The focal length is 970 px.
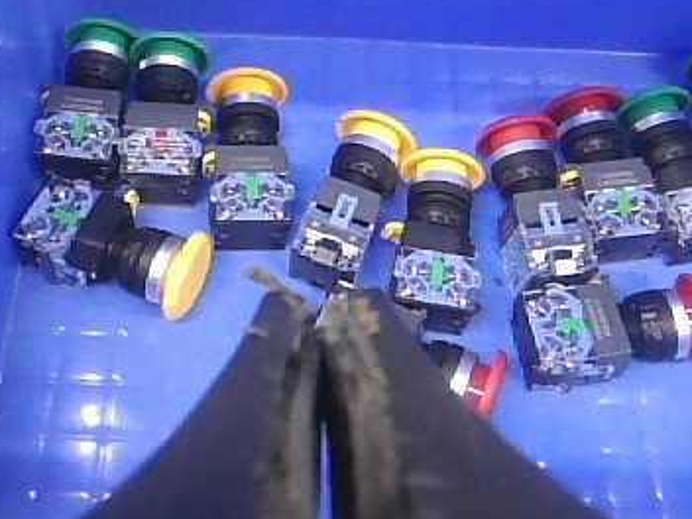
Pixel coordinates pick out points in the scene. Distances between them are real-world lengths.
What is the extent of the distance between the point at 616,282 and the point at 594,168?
2.03 inches

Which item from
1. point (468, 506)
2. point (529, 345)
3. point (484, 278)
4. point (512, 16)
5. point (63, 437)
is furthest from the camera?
point (512, 16)

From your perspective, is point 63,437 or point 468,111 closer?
point 63,437

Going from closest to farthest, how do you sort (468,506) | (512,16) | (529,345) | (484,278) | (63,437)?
(468,506), (63,437), (529,345), (484,278), (512,16)

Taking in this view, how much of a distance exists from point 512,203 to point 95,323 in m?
0.183

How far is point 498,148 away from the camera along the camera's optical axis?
43.7 centimetres

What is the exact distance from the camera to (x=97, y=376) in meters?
0.392

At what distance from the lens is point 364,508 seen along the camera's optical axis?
0.077 meters

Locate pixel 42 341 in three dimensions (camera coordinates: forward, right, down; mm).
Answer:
(396, -123, 32)

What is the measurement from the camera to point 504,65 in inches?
19.43

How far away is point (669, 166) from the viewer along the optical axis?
0.442 m

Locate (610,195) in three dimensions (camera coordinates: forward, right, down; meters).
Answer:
(0.433, 0.117, -0.029)

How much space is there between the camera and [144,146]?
1.362 ft

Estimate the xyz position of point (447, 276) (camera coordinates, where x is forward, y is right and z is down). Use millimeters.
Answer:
(406, 42, 7)

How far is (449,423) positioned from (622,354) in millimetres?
331

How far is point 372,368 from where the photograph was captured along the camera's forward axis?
0.296ft

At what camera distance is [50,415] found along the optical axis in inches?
15.07

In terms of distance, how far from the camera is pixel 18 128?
15.61 inches

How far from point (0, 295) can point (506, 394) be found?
0.208 metres

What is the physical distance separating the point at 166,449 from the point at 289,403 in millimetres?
12

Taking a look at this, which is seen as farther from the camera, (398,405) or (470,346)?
(470,346)

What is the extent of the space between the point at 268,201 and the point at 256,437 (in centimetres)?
33.8

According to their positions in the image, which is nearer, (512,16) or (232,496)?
(232,496)
